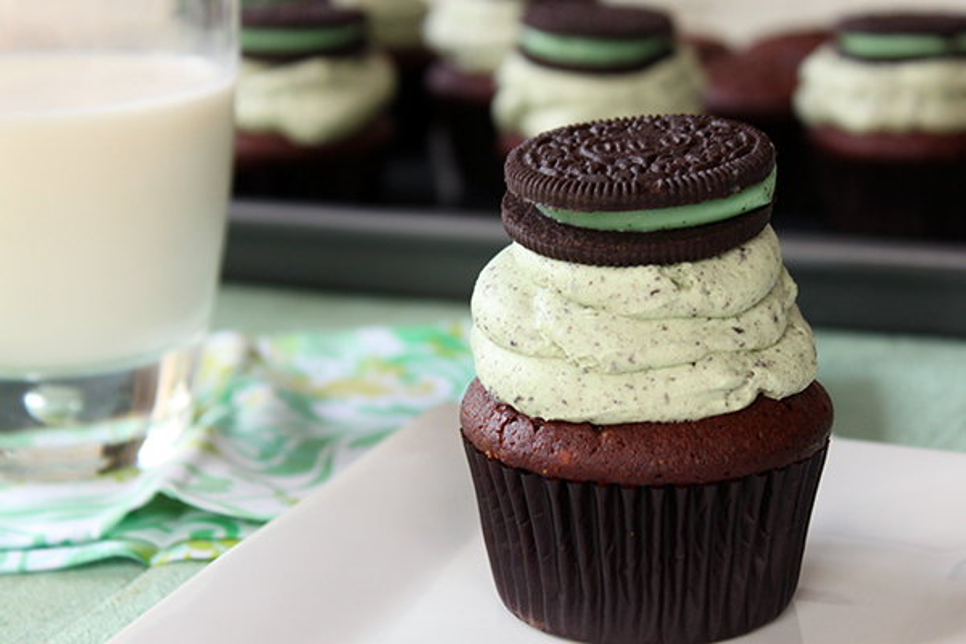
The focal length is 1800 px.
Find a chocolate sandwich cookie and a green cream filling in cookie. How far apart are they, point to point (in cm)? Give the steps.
Chocolate sandwich cookie: pixel (641, 189), depth: about 29.2 cm
Green cream filling in cookie: pixel (668, 214), depth: about 29.6 cm
Offset across the image: about 0.6 cm
Depth offset = 29.6 - 29.2 = 0.4 cm
Straight-line distance = sqrt(offset across the image^2 + depth offset^2) = sqrt(0.6^2 + 0.4^2) = 0.7 cm
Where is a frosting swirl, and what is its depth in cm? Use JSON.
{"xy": [641, 337], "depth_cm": 30.1}
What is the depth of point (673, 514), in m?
0.306
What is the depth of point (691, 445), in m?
0.302
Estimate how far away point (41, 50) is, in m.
0.384
